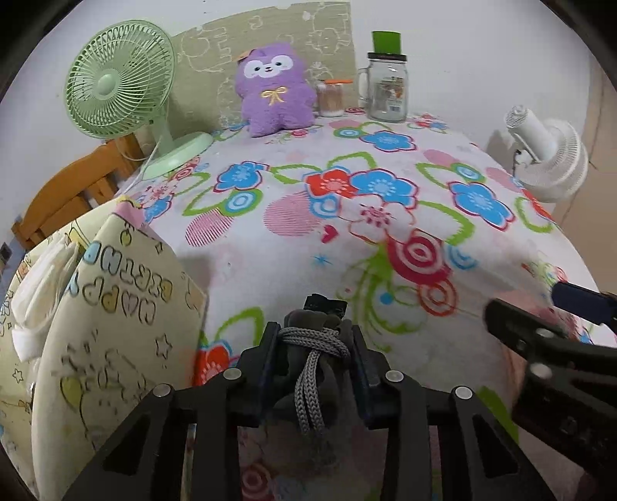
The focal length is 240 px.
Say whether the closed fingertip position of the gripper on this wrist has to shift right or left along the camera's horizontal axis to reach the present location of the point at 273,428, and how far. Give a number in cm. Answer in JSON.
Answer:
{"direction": "left", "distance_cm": 2.0}

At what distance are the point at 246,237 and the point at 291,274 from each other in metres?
0.060

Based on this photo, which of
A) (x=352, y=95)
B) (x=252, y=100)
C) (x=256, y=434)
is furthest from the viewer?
(x=352, y=95)

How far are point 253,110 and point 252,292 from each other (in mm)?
347

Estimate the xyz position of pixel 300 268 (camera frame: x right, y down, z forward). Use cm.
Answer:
(-0.7, -0.1, 17.1)

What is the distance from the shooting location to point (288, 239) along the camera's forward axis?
7.51 inches

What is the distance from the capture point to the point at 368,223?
192 millimetres

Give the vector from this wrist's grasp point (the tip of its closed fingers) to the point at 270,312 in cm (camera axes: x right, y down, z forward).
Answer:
(-2.6, -0.7, 2.1)

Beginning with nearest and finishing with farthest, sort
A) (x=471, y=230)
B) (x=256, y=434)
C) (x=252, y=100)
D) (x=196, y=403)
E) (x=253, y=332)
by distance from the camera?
(x=196, y=403) → (x=256, y=434) → (x=253, y=332) → (x=471, y=230) → (x=252, y=100)

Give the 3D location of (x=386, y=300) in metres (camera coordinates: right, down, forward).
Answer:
(0.048, 0.020, 0.146)

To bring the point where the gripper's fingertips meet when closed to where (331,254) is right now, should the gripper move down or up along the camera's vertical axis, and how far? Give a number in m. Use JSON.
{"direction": "up", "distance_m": 0.046}

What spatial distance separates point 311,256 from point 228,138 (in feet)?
1.240

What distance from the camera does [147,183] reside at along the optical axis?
0.340 metres

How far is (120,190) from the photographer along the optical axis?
14.04 inches

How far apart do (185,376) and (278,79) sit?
1.438 feet

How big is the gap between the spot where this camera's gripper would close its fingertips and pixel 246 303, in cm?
5.3

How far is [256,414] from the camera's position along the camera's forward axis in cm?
6.2

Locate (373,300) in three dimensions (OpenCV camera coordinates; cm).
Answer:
(4.0, 2.0, 14.8)

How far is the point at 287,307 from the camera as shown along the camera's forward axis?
0.498 ft

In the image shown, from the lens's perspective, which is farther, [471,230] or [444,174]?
[444,174]

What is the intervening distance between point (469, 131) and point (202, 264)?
0.746 m

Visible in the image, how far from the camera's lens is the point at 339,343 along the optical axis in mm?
93

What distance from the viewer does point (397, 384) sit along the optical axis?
0.070 metres

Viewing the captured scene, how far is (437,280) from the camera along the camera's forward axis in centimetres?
15.0

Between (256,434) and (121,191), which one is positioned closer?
(256,434)

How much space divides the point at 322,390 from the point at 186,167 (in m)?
0.409

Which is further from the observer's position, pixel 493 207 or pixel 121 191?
pixel 121 191
